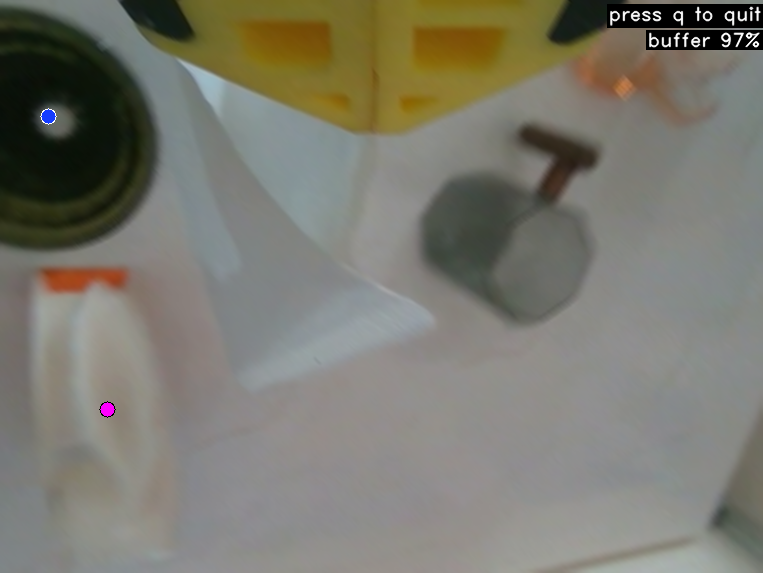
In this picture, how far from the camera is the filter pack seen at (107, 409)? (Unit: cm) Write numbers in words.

Thirty centimetres

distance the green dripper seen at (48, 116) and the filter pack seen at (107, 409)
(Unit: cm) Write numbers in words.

Seventeen centimetres

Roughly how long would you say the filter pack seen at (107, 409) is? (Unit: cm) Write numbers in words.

Seventeen centimetres

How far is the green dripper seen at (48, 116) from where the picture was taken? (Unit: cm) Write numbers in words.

Thirty-one centimetres

